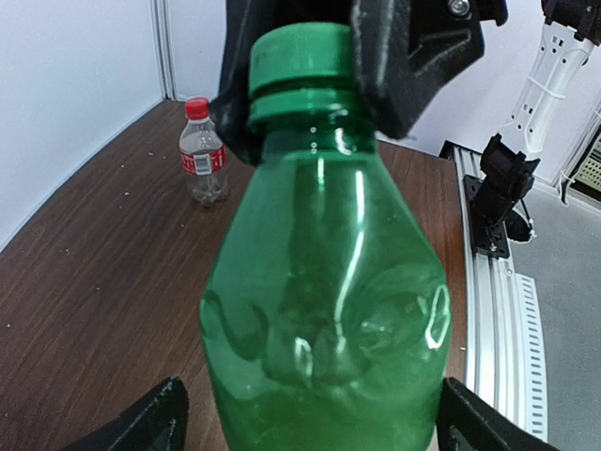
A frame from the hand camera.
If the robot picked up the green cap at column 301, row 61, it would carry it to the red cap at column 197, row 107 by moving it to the left in the frame.
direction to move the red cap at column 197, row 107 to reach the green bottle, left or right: right
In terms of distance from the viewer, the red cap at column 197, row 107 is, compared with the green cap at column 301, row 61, farther.
